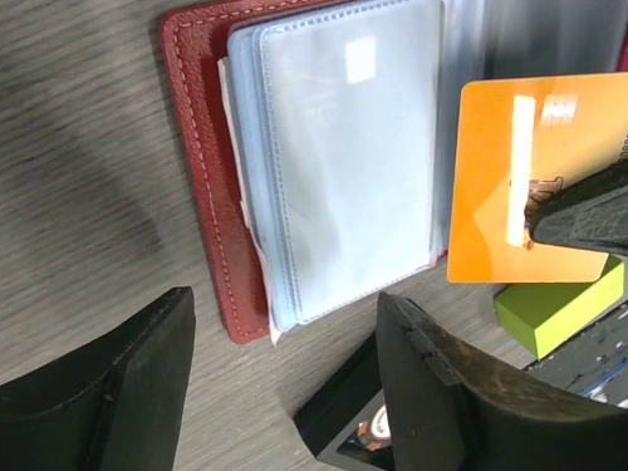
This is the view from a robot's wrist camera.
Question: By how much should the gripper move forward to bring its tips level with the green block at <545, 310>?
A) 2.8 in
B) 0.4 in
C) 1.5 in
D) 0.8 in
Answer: C

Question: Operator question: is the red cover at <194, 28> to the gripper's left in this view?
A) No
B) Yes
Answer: B

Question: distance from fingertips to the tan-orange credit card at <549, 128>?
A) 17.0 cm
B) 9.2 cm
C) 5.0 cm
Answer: B

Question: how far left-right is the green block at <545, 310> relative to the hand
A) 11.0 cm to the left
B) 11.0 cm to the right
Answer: B

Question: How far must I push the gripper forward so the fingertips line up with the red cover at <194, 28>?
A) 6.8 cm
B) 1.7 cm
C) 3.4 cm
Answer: C

